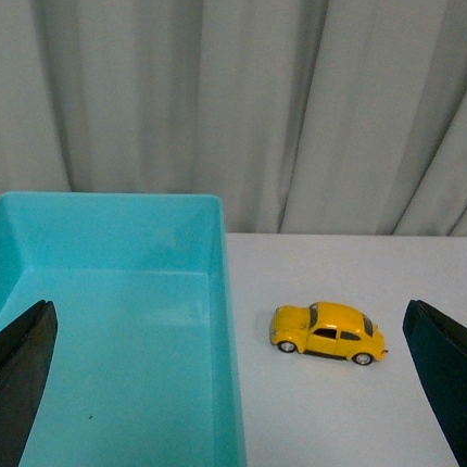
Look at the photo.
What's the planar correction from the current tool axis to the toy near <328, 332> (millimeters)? Move the gripper 123 mm right and 223 mm down.
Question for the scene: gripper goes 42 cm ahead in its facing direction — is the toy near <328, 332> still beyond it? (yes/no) no
